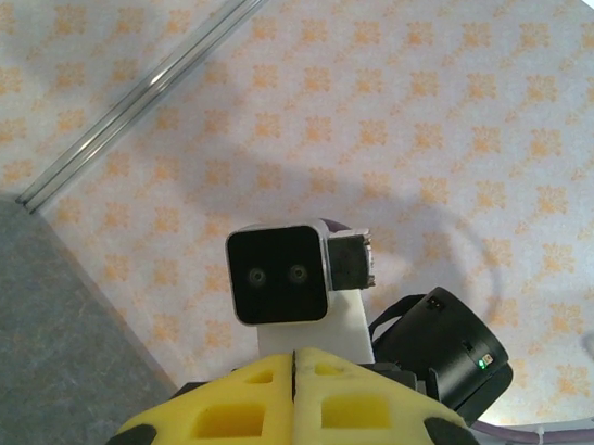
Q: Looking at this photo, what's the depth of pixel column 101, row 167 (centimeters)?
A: 78.5 centimeters.
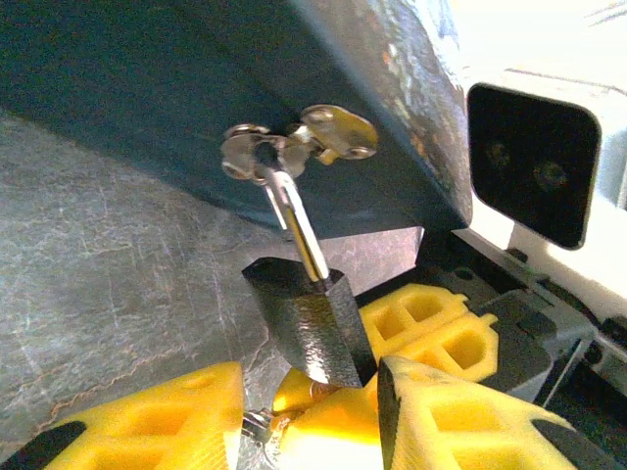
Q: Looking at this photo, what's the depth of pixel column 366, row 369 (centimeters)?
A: 9.2 centimeters.
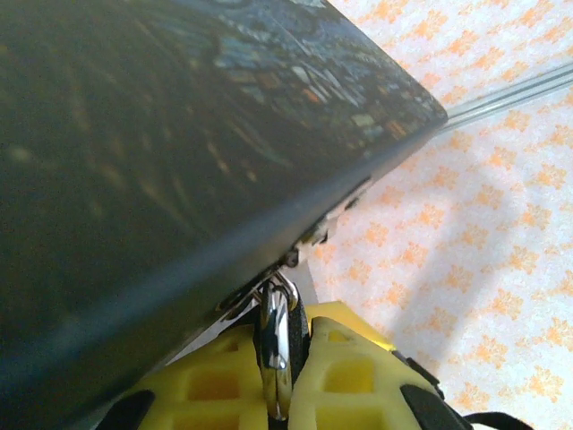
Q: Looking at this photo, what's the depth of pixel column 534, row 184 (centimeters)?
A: 71.7 centimeters.
